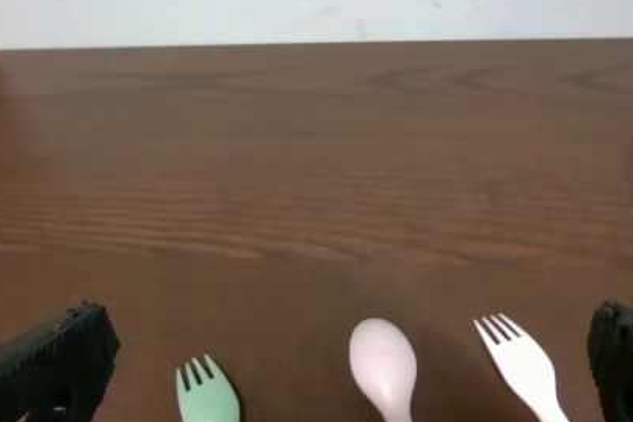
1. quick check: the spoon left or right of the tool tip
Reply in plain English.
Compared with the jaws, the spoon is off to the right.
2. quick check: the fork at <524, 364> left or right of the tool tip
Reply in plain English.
Compared with the jaws, the fork at <524, 364> is off to the right.
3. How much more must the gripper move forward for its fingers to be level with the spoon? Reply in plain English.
The fingertips would draw even with the spoon after a forward move of 4.6 inches.
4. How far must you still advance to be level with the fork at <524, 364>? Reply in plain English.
The along-axis distance from the fingertips to the fork at <524, 364> works out to 4.4 inches.
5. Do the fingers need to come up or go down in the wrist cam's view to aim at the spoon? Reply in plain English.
To line up on the spoon, the camera view shows the gripper should go down.
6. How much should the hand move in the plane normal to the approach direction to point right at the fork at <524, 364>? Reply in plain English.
Aligning the claw with the fork at <524, 364> in the gripper's own frame takes 3.6 inches right and 5.3 inches down.
